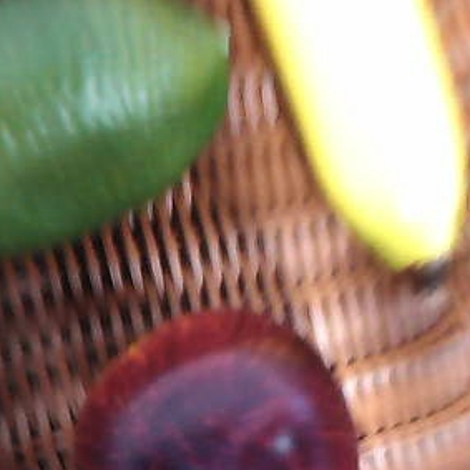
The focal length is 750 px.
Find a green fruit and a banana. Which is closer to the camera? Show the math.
Green fruit: at (39, 107), depth ≈ 15.6 cm
Banana: at (359, 83), depth ≈ 18.0 cm
Depths: 15.6 < 18.0
Answer: green fruit
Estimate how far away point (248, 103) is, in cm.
21.3
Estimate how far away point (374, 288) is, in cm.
21.6
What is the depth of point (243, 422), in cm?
14.1
